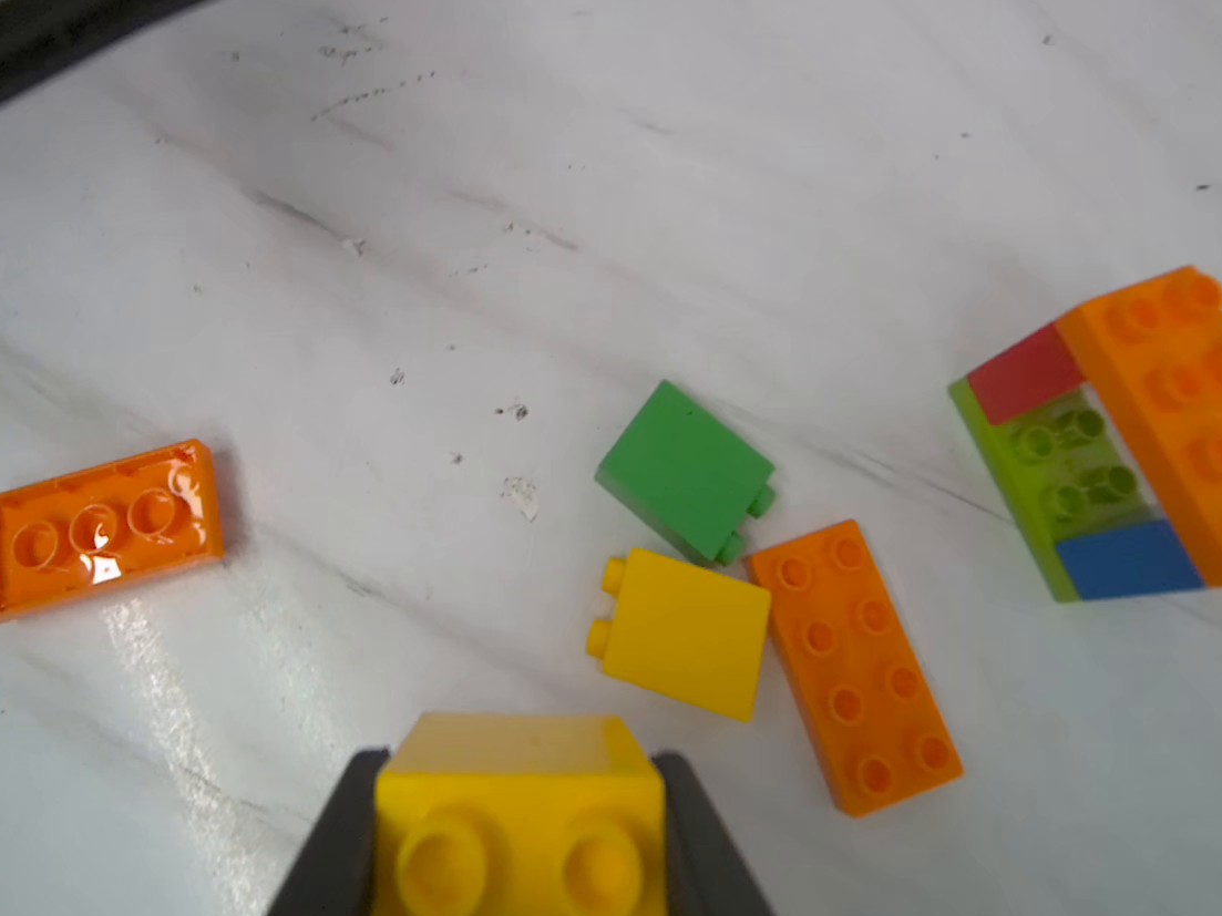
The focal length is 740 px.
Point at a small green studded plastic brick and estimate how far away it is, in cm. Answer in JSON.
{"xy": [685, 473], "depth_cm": 20.8}
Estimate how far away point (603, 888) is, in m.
0.073
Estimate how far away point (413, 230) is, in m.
0.250
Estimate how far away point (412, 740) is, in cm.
9.1
